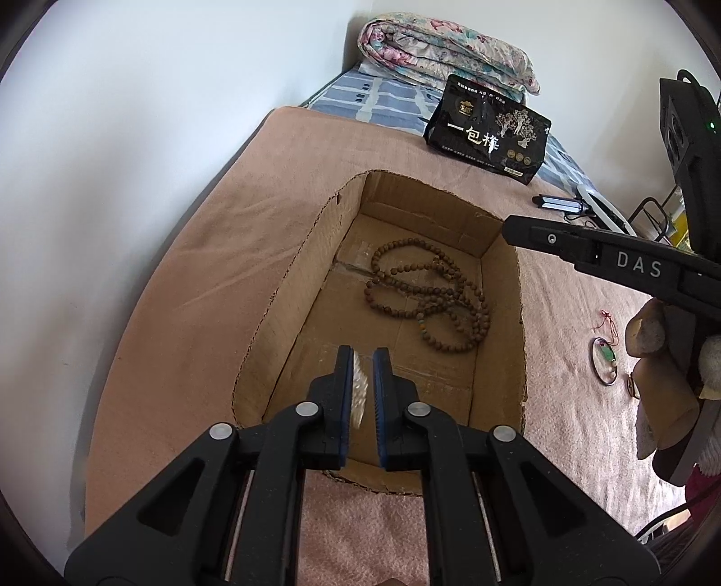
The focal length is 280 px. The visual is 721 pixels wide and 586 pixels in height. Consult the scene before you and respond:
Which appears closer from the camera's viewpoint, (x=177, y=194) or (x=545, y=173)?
(x=177, y=194)

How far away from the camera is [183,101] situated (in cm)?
20.7

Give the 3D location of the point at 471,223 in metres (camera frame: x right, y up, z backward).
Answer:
(0.118, 0.065, -0.279)

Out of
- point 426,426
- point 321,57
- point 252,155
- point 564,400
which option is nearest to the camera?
point 426,426

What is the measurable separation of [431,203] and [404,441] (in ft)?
0.834

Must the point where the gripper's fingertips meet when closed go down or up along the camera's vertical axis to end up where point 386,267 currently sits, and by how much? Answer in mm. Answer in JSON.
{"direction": "up", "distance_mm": 51}

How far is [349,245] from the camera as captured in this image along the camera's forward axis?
276 millimetres

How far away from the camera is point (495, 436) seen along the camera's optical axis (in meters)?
0.064

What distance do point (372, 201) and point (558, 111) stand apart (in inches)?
68.22

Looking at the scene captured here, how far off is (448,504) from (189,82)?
1.231ft

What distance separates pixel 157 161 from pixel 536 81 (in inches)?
49.89

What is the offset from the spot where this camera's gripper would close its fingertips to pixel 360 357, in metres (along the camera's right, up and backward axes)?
(-0.001, -0.023, -0.084)

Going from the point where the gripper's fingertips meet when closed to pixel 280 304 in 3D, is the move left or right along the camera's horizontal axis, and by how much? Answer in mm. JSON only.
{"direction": "left", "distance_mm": 52}

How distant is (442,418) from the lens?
7.3 cm

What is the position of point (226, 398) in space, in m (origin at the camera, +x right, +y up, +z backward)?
(-0.102, -0.086, -0.179)

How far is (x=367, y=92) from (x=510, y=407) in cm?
86.2

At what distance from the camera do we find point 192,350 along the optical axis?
19.2cm

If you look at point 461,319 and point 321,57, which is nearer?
point 461,319

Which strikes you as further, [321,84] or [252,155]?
[321,84]

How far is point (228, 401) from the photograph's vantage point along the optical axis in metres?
0.178

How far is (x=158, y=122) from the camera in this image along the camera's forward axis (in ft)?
0.610

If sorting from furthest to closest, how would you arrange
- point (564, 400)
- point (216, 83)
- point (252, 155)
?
point (252, 155) → point (216, 83) → point (564, 400)

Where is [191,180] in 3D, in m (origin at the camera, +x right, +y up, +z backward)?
(-0.210, 0.128, -0.280)

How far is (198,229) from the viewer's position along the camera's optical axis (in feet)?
0.862

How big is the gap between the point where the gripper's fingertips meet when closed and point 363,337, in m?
0.097

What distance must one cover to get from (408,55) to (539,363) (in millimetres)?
1070

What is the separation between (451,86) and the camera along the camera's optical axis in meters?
0.374
